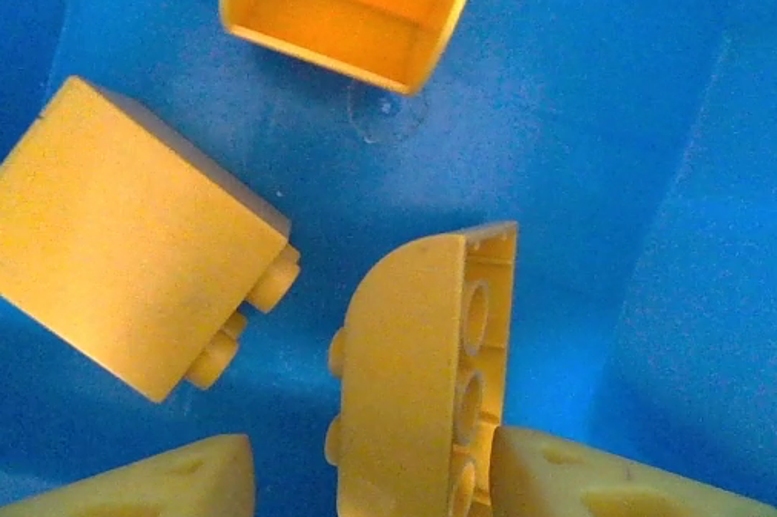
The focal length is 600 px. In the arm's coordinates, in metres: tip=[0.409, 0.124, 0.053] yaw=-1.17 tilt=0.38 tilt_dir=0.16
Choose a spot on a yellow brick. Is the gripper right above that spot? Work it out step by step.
Yellow brick: pixel (412, 372)
Going straight down, the gripper lands at: (374, 460)
Error right in the picture ≈ 0.005 m
Error up in the picture ≈ 0.016 m
Picture right, in the arm's axes = (cos(yaw), sin(yaw)) = (cos(-1.17), sin(-1.17)) = (0.390, -0.921)
Picture up, in the arm's axes = (-sin(yaw), cos(yaw)) = (0.921, 0.390)
Move = error right × picture right + error up × picture up = 0.005 × (0.390, -0.921) + 0.016 × (0.921, 0.390) = (0.017, 0.002) m
Goal = tip + move = (0.409, 0.124) + (0.017, 0.002) = (0.426, 0.126) m
Length of the move = √(0.017² + 0.002²) = 0.017 m
Lined up (within 0.02 m)? 0.017 < 0.02, so yes
